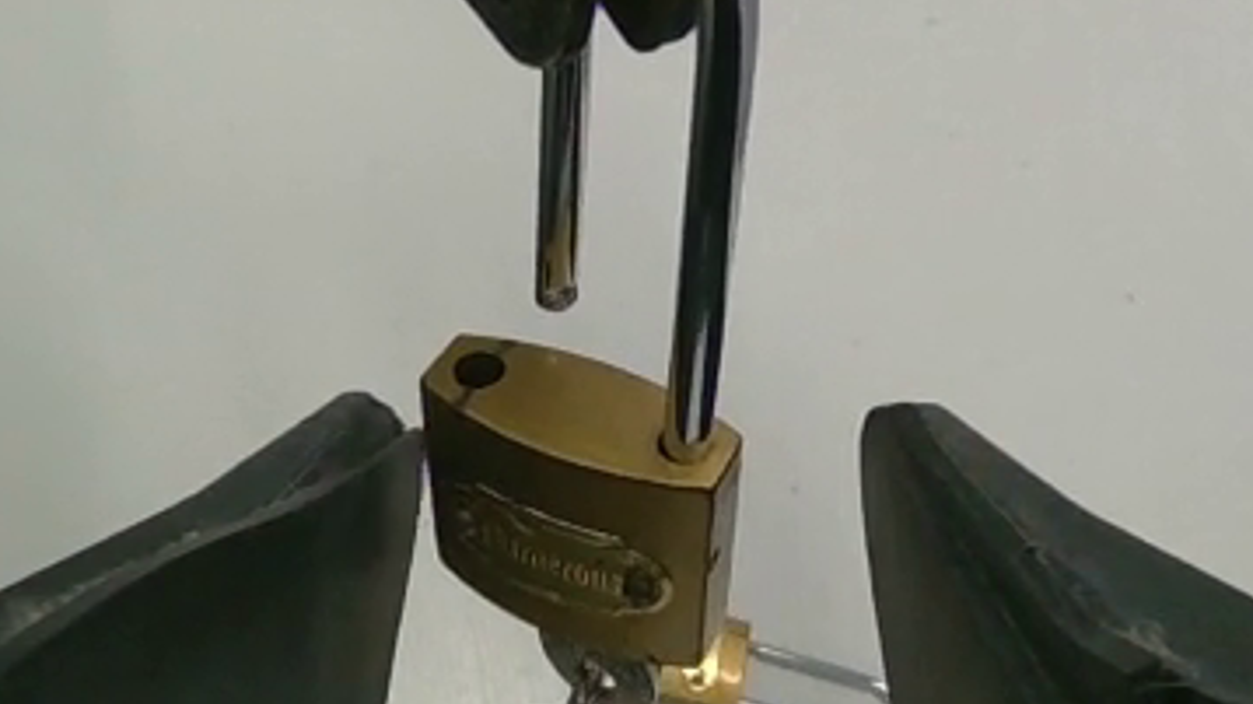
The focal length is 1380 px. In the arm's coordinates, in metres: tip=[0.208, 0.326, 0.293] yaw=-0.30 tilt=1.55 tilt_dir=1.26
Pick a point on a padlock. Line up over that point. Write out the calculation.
Padlock: pixel (579, 474)
Where the gripper would land: (636, 424)
Gap right in the image ~ -0.007 m
Gap up in the image ~ -0.017 m
Image right, in the arm's axes = (cos(yaw), sin(yaw)) = (cos(-0.30), sin(-0.30)) = (0.955, -0.296)
Image up, in the arm's axes = (-sin(yaw), cos(yaw)) = (0.296, 0.955)
Move = gap right * image right + gap up * image up = -0.007 * (0.955, -0.296) + (-0.017) * (0.296, 0.955) = (-0.012, -0.014) m
New position = tip + move = (0.208, 0.326) + (-0.012, -0.014) = (0.196, 0.312) m
Distance to move = sqrt((-0.012)**2 + (-0.014)**2) = 0.018 m
Lined up before the move (within 0.02 m)? 0.018 < 0.02, so yes
